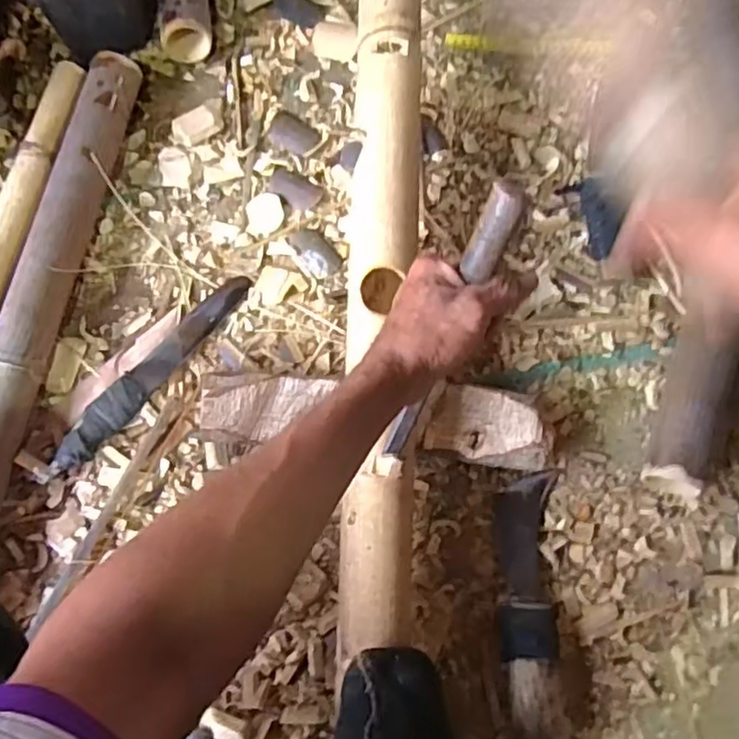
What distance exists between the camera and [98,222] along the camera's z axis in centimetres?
69.4

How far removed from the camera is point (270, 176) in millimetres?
723

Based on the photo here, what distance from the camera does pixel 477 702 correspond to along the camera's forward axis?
0.60 metres

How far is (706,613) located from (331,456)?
465 millimetres

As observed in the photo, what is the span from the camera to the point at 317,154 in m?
0.73

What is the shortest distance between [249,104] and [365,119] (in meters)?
0.19

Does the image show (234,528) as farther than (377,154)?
No

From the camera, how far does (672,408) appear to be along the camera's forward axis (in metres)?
0.65

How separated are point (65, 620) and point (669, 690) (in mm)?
569

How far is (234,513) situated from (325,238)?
1.444 ft

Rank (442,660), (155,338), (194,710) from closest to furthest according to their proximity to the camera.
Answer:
(194,710)
(442,660)
(155,338)

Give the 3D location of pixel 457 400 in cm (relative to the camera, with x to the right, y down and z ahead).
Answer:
(8.2, 3.0, 63.6)

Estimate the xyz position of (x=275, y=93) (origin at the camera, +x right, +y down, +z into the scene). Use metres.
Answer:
(-0.112, -0.317, 0.753)

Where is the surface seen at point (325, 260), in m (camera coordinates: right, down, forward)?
(-0.050, -0.115, 0.696)

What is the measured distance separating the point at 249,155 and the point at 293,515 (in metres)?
0.51

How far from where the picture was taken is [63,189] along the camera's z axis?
2.144 feet

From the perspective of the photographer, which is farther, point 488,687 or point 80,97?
point 80,97

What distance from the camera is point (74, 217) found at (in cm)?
66.6

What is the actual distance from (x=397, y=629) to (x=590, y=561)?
0.717ft

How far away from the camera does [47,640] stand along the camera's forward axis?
0.26m

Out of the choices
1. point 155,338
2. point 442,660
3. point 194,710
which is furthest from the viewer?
point 155,338

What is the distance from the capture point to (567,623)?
628mm

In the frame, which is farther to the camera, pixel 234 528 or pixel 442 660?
pixel 442 660
